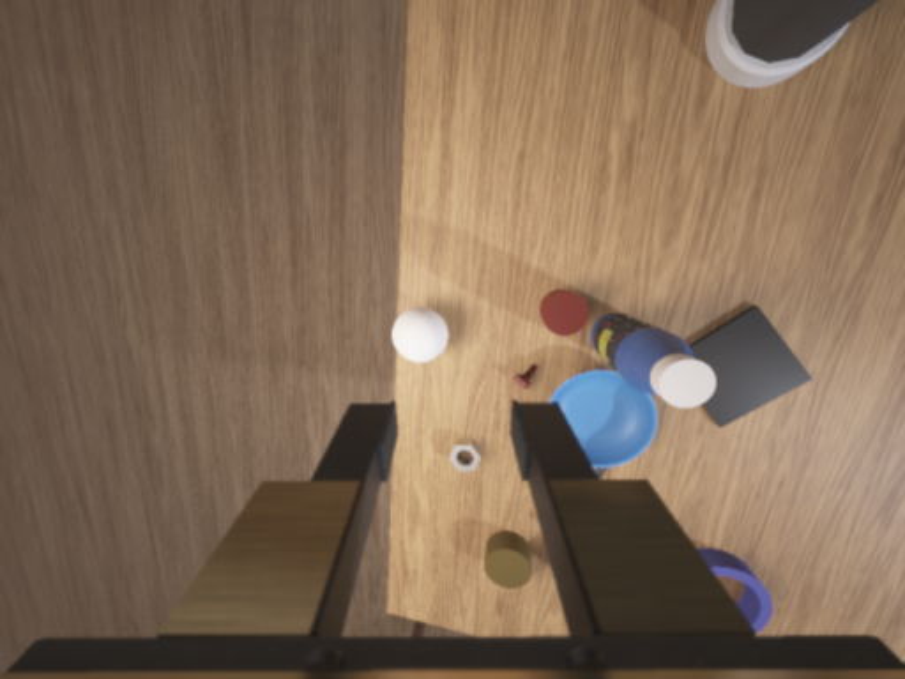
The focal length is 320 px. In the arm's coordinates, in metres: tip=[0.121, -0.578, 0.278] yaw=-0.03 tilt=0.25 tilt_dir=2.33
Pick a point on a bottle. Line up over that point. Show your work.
Bottle: at (653, 359)
Where the gripper would land: (494, 317)
Gap right in the picture: about 0.109 m
Gap up in the picture: about -0.008 m
Picture right, in the arm's axes = (cos(yaw), sin(yaw)) = (cos(-0.03), sin(-0.03)) = (1.000, -0.030)
Picture up, in the arm's axes = (-sin(yaw), cos(yaw)) = (0.030, 1.000)
Move = gap right * picture right + gap up * picture up = 0.109 * (1.000, -0.030) + (-0.008) * (0.030, 1.000) = (0.109, -0.011) m
Goal = tip + move = (0.121, -0.578) + (0.109, -0.011) = (0.230, -0.589) m
Length of the move = sqrt(0.109^2 + (-0.011)^2) = 0.110 m
Already lined up (within 0.02 m)? 0.110 >= 0.02, so no
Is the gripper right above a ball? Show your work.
Ball: at (419, 335)
Where the gripper would land: (494, 317)
Gap right in the picture: about -0.067 m
Gap up in the picture: about -0.010 m
Picture right, in the arm's axes = (cos(yaw), sin(yaw)) = (cos(-0.03), sin(-0.03)) = (1.000, -0.030)
Picture up, in the arm's axes = (-sin(yaw), cos(yaw)) = (0.030, 1.000)
Move = gap right * picture right + gap up * picture up = -0.067 * (1.000, -0.030) + (-0.010) * (0.030, 1.000) = (-0.067, -0.008) m
Goal = tip + move = (0.121, -0.578) + (-0.067, -0.008) = (0.054, -0.586) m
Length of the move = sqrt((-0.067)^2 + (-0.008)^2) = 0.067 m
Lined up (within 0.02 m)? 0.067 >= 0.02, so no
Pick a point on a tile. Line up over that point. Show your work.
Tile: at (746, 366)
Where the gripper would land: (494, 317)
Gap right in the picture: about 0.238 m
Gap up in the picture: about -0.043 m
Picture right, in the arm's axes = (cos(yaw), sin(yaw)) = (cos(-0.03), sin(-0.03)) = (1.000, -0.030)
Picture up, in the arm's axes = (-sin(yaw), cos(yaw)) = (0.030, 1.000)
Move = gap right * picture right + gap up * picture up = 0.238 * (1.000, -0.030) + (-0.043) * (0.030, 1.000) = (0.237, -0.050) m
Goal = tip + move = (0.121, -0.578) + (0.237, -0.050) = (0.358, -0.628) m
Length of the move = sqrt(0.237^2 + (-0.050)^2) = 0.242 m
Already lined up (within 0.02 m)? 0.242 >= 0.02, so no
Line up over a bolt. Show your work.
Bolt: at (525, 377)
Where the gripper would land: (494, 317)
Gap right in the picture: about 0.035 m
Gap up in the picture: about -0.061 m
Picture right, in the arm's axes = (cos(yaw), sin(yaw)) = (cos(-0.03), sin(-0.03)) = (1.000, -0.030)
Picture up, in the arm's axes = (-sin(yaw), cos(yaw)) = (0.030, 1.000)
Move = gap right * picture right + gap up * picture up = 0.035 * (1.000, -0.030) + (-0.061) * (0.030, 1.000) = (0.033, -0.062) m
Goal = tip + move = (0.121, -0.578) + (0.033, -0.062) = (0.154, -0.640) m
Length of the move = sqrt(0.033^2 + (-0.062)^2) = 0.070 m
Already lined up (within 0.02 m)? 0.070 >= 0.02, so no
